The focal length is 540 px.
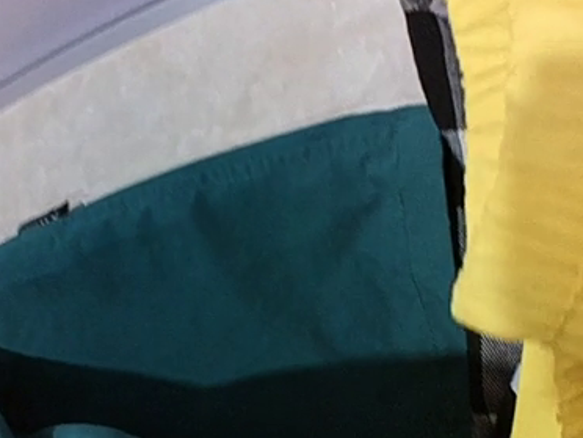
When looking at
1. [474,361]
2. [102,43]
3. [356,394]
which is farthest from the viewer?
[102,43]

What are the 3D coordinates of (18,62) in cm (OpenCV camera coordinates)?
(-16.3, -9.8, 28.5)

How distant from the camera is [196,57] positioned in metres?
0.240

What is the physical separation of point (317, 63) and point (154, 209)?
0.099m

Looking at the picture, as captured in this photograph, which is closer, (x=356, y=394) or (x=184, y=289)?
(x=356, y=394)

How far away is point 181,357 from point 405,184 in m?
0.121

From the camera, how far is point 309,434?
19.9 cm

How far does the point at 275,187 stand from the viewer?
0.713 feet

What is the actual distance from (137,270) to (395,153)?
0.129 meters

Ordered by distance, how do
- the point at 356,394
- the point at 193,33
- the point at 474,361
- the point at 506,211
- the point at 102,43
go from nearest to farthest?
the point at 506,211 → the point at 474,361 → the point at 356,394 → the point at 193,33 → the point at 102,43

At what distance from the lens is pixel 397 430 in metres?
0.187

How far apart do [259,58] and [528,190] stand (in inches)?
7.13

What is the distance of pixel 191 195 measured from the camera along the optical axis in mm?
233

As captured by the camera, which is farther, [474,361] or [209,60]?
[209,60]

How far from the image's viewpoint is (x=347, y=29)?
21.2 cm

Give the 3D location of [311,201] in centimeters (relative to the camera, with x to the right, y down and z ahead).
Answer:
(0.8, -0.7, 21.0)

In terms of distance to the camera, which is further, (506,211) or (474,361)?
(474,361)

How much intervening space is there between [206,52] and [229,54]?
13 mm

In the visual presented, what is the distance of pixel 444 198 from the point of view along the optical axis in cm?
18.9

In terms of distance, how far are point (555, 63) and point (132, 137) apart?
22.0 cm

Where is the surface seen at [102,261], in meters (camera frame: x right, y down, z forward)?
(-0.093, 0.020, 0.252)

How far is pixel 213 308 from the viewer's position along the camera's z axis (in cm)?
22.2

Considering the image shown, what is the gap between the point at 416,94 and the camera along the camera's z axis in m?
0.199
